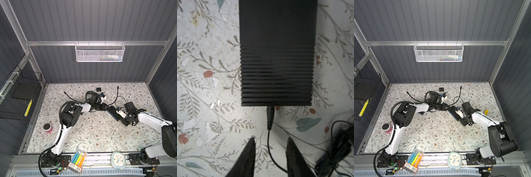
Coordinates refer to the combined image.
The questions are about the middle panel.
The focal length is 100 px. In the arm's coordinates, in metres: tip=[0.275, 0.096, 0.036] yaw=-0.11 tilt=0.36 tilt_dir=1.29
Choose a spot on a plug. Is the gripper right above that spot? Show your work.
Plug: pixel (270, 116)
Going straight down, the gripper lands at: (269, 131)
Offset right in the image ≈ 0.002 m
Offset up in the image ≈ 0.018 m
Image right, in the arm's axes = (cos(yaw), sin(yaw)) = (cos(-0.11), sin(-0.11)) = (0.994, -0.110)
Image up, in the arm's axes = (-sin(yaw), cos(yaw)) = (0.110, 0.994)
Move = offset right · image right + offset up · image up = 0.002 · (0.994, -0.110) + 0.018 · (0.110, 0.994) = (0.004, 0.018) m
Goal = tip + move = (0.275, 0.096) + (0.004, 0.018) = (0.279, 0.114) m
Length of the move = √(0.004² + 0.018²) = 0.018 m
Lined up (within 0.02 m)? 0.018 < 0.02, so yes
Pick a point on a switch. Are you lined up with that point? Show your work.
Switch: pixel (277, 46)
Going straight down, the gripper lands at: (269, 131)
Offset right in the image ≈ 0.007 m
Offset up in the image ≈ 0.083 m
Image right, in the arm's axes = (cos(yaw), sin(yaw)) = (cos(-0.11), sin(-0.11)) = (0.994, -0.110)
Image up, in the arm's axes = (-sin(yaw), cos(yaw)) = (0.110, 0.994)
Move = offset right · image right + offset up · image up = 0.007 · (0.994, -0.110) + 0.083 · (0.110, 0.994) = (0.016, 0.082) m
Goal = tip + move = (0.275, 0.096) + (0.016, 0.082) = (0.291, 0.178) m
Length of the move = √(0.016² + 0.082²) = 0.084 m
Lined up (within 0.02 m)? 0.084 ≥ 0.02, so no
